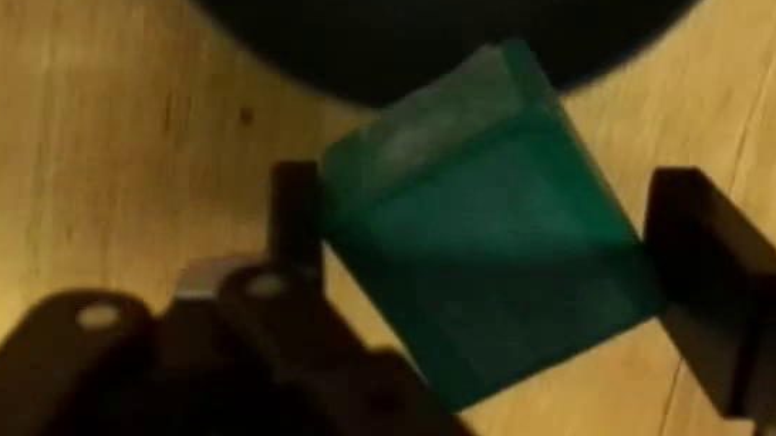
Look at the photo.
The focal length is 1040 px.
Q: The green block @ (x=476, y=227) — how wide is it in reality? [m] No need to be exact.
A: The green block @ (x=476, y=227): about 0.04m.
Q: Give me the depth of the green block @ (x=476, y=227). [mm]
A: 151mm or so.
